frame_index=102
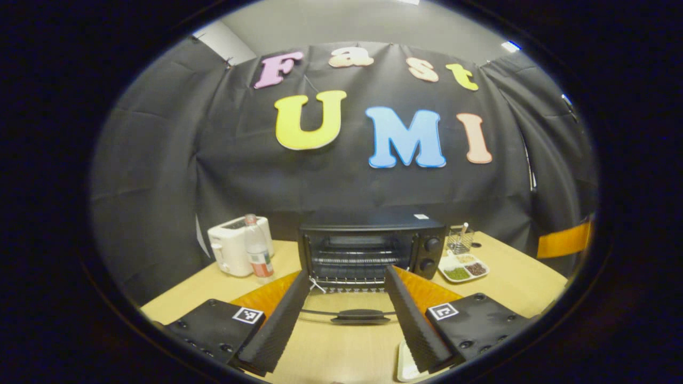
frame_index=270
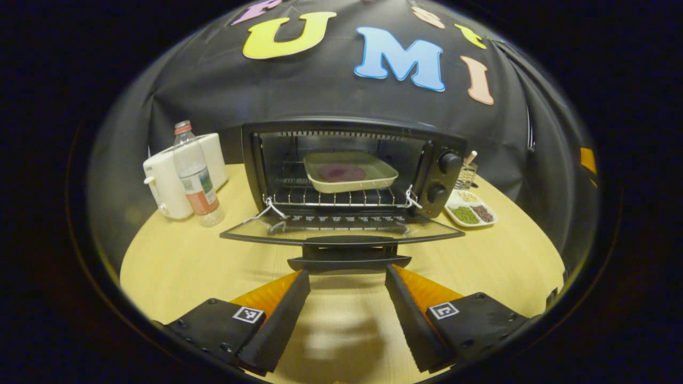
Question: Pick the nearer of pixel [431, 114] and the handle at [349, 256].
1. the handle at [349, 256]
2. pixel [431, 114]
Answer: 1

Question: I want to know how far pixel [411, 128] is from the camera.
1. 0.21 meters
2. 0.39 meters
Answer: 1

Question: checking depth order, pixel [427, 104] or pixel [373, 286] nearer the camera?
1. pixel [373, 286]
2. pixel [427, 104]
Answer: 1

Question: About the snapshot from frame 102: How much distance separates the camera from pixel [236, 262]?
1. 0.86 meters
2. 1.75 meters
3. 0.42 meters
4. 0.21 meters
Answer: 3

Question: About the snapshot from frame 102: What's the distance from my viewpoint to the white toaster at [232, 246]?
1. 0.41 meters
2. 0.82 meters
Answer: 1

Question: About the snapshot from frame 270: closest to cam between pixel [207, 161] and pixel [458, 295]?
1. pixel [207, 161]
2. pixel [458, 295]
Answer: 2

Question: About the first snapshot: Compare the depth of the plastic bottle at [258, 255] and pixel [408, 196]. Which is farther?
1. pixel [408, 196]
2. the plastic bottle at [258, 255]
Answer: 1

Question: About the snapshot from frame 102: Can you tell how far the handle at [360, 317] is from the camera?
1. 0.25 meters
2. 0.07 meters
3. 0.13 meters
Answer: 1

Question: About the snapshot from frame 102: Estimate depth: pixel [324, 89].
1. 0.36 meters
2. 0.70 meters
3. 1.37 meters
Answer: 2

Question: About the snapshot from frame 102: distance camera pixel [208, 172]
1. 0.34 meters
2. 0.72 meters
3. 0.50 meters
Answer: 2

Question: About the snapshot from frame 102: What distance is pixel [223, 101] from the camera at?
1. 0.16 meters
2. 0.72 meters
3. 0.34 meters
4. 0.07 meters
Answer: 2

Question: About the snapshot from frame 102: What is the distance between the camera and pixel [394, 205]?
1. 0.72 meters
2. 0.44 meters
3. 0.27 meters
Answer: 1

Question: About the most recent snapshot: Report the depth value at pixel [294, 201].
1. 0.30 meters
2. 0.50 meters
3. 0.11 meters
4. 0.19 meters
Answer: 1

